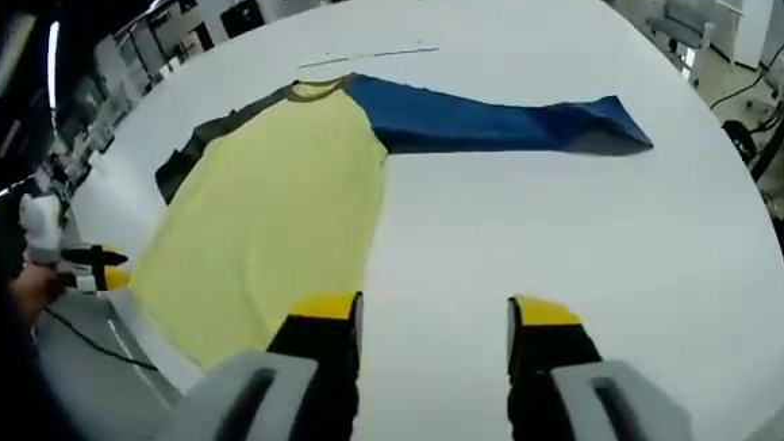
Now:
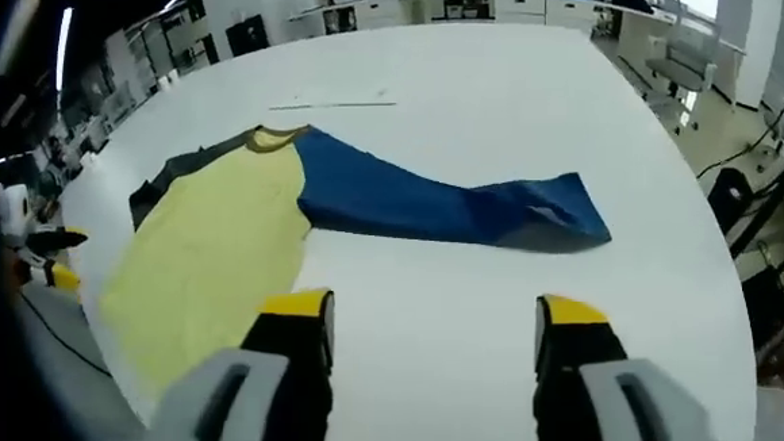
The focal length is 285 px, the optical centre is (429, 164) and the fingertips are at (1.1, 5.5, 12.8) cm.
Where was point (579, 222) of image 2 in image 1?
[627, 130]
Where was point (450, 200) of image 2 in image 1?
[518, 117]
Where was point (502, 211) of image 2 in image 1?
[564, 122]
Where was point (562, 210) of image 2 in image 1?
[612, 121]
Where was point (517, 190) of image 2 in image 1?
[569, 109]
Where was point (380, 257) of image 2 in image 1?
[466, 170]
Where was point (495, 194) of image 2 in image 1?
[554, 110]
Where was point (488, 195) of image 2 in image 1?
[549, 111]
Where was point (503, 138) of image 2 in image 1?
[543, 71]
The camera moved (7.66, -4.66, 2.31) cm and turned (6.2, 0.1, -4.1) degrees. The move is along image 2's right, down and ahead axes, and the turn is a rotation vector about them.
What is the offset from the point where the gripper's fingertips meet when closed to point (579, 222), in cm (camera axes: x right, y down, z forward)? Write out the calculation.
Match in image 1: (627, 130)
Lens distortion: too large to triangulate
Estimated depth ≈ 22.4 cm
Right of the camera ≈ 13.3 cm
Down from the camera ≈ 5.1 cm
From the fingertips = (right, down, depth) - fingertips = (13.3, 5.1, 22.4) - (1.1, 5.5, 12.8) = (12.2, -0.4, 9.6) cm
Is that point where the fingertips would close? no
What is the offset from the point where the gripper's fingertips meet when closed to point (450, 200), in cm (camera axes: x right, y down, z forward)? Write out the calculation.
Match in image 1: (518, 117)
Lens distortion: small
Without the rotation = (518, 117) rotated by (-6.2, -0.1, 4.1) degrees = (519, 155)
Disparity in x = 519 - 450 = 69 px
Pixels from centre = 519 - 429 = 90 px
Depth = (focal length · move right - pixels from centre · move ahead) / disparity = (285 · 7.66 - 90 · 2.31) / 69 = (2183.1 - 207.9) / 69 = 1975.2 / 69 = 28.6 cm
Right of the camera = (x - centre x) · depth / focal length = (450 - 429) · 28.6 / 285 = 2.1 cm
Down from the camera = (y - centre y) · depth / focal length = (200 - 164) · 28.6 / 285 = 3.6 cm
From the fingertips = (right, down, depth) - fingertips = (2.1, 3.6, 28.6) - (1.1, 5.5, 12.8) = (1.0, -1.9, 15.8) cm
Is that point where the fingertips would close? no
